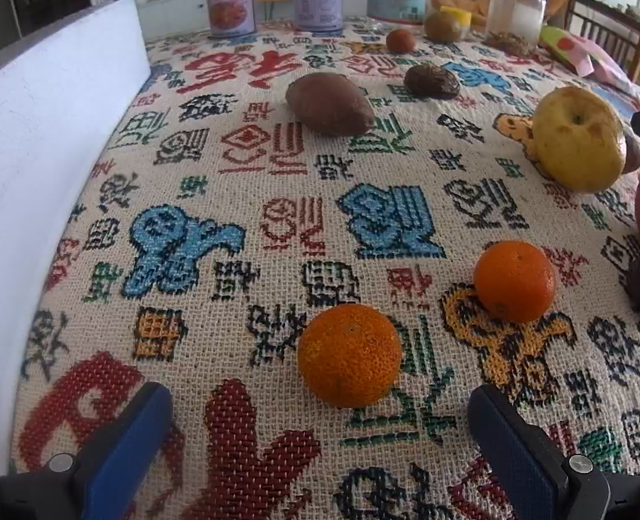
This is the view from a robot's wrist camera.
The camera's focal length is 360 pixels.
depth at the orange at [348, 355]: 0.095 m
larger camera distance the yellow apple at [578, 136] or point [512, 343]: The yellow apple at [578, 136]
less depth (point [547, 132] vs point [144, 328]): Point [144, 328]
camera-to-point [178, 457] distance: 0.095 m
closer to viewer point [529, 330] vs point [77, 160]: Point [529, 330]
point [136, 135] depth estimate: 0.228 m
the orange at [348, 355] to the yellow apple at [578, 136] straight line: 0.180 m
